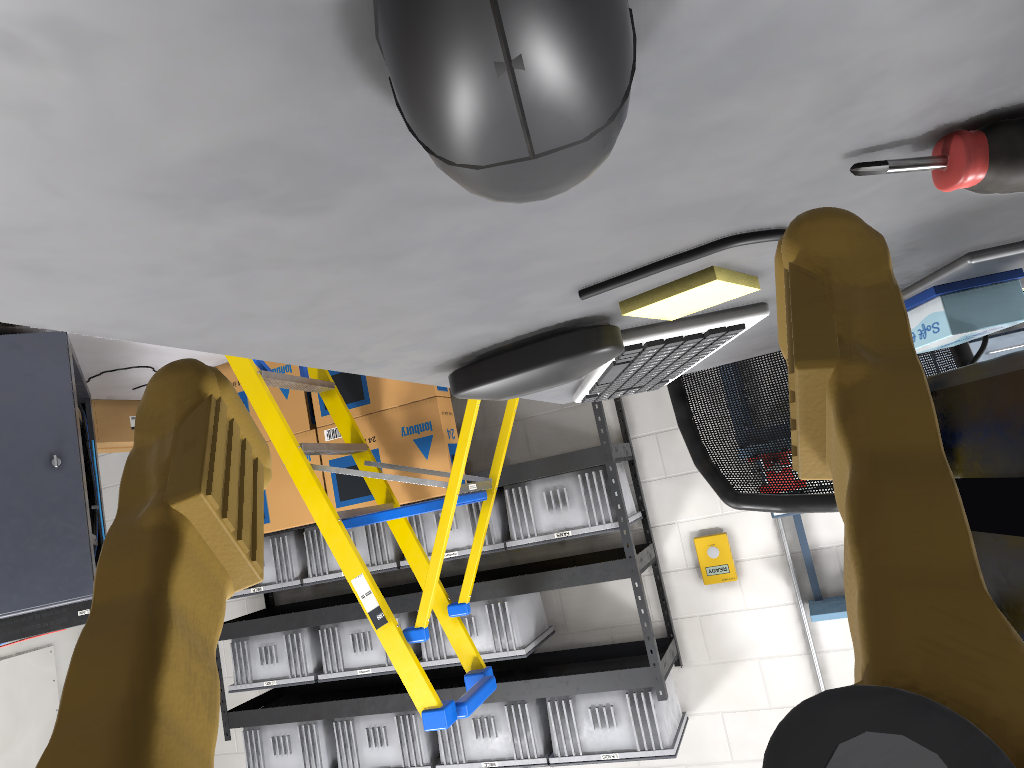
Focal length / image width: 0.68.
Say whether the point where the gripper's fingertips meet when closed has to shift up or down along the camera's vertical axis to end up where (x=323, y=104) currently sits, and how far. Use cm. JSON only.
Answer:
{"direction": "up", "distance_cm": 7.4}

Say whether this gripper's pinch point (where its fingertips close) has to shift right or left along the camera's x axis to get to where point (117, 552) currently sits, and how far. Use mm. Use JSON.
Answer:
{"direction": "left", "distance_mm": 53}

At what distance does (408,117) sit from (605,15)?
5.5 centimetres

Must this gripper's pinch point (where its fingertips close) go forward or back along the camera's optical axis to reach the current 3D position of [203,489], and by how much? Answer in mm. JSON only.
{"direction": "back", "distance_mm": 30}

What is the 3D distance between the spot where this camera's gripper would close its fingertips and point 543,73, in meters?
0.064

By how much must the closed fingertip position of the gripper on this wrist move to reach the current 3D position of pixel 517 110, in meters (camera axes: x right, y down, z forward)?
(0.003, -0.056, 0.026)

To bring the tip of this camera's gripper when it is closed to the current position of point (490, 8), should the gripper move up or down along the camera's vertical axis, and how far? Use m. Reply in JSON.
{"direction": "up", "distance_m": 0.068}

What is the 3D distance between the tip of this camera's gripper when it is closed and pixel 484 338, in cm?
41.2

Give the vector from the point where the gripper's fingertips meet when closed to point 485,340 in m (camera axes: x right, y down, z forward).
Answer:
(-0.018, -0.027, 0.418)

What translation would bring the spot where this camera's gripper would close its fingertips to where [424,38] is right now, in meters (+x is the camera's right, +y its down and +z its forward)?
(-0.016, -0.066, 0.014)

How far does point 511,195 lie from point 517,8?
63 millimetres

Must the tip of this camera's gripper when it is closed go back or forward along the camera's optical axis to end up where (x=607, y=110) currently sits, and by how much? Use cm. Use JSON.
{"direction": "forward", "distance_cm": 3.9}

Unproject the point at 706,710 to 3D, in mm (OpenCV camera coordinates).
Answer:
(824, 1383, 3006)

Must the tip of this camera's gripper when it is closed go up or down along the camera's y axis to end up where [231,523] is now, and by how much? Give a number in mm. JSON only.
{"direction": "down", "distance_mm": 28}

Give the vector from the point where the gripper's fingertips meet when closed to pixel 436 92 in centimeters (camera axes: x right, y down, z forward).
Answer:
(-1.5, -5.9, 2.4)

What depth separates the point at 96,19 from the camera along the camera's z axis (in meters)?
0.157

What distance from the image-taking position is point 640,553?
283.8 cm

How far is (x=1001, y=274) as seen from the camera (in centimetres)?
66.0

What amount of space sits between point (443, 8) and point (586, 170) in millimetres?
66

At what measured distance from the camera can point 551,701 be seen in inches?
111.57
